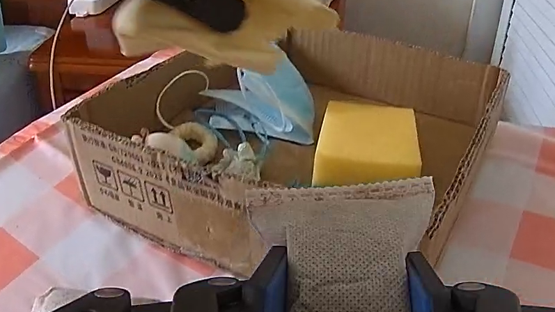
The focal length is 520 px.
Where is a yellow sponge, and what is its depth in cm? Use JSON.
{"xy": [367, 143], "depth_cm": 35.5}
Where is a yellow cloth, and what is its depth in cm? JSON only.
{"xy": [147, 26], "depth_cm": 21.9}
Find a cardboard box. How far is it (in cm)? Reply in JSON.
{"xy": [166, 199], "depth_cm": 30.2}
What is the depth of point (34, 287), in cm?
28.4
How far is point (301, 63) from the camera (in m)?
0.508
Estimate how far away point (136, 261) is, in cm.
31.5
